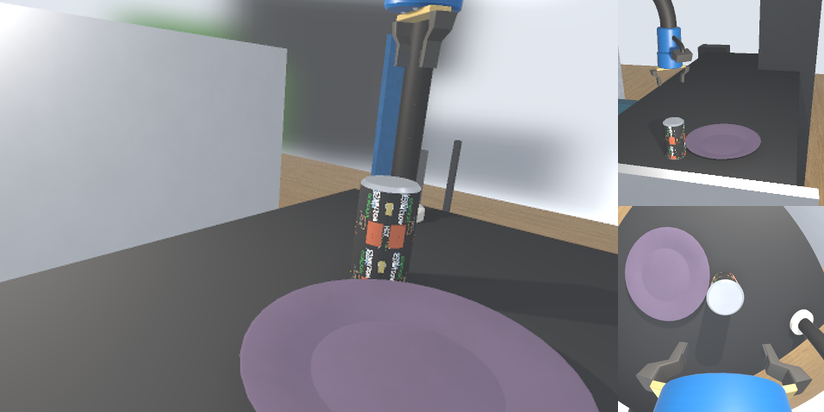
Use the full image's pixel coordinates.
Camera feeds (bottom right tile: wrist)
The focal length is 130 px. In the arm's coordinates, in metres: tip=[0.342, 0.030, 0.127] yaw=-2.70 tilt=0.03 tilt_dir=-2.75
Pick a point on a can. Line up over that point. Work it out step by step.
Can: pixel (725, 294)
Spot straight below the gripper: (723, 302)
Offset right in the image ~ 0.002 m
Offset up in the image ~ 0.014 m
Image right, in the arm's axes = (cos(yaw), sin(yaw)) = (cos(-2.70), sin(-2.70)) = (-0.904, -0.427)
Image up, in the arm's axes = (-sin(yaw), cos(yaw)) = (0.427, -0.904)
Move = offset right * image right + offset up * image up = 0.002 * (-0.904, -0.427) + 0.014 * (0.427, -0.904) = (0.004, -0.014) m
Target = tip + move = (0.342, 0.030) + (0.004, -0.014) = (0.346, 0.016) m
Length of the move = sqrt(0.004**2 + (-0.014)**2) = 0.015 m
Lined up to begin with (within 0.02 m)? 0.015 < 0.02, so yes
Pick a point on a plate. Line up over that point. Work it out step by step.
Plate: pixel (667, 274)
Spot straight below the gripper: (723, 302)
Offset right in the image ~ -0.149 m
Offset up in the image ~ 0.037 m
Image right, in the arm's axes = (cos(yaw), sin(yaw)) = (cos(-2.70), sin(-2.70)) = (-0.904, -0.427)
Image up, in the arm's axes = (-sin(yaw), cos(yaw)) = (0.427, -0.904)
Move = offset right * image right + offset up * image up = -0.149 * (-0.904, -0.427) + 0.037 * (0.427, -0.904) = (0.150, 0.030) m
Target = tip + move = (0.342, 0.030) + (0.150, 0.030) = (0.492, 0.060) m
Length of the move = sqrt(0.150**2 + 0.030**2) = 0.153 m
Lined up to begin with (within 0.02 m)? 0.153 >= 0.02, so no
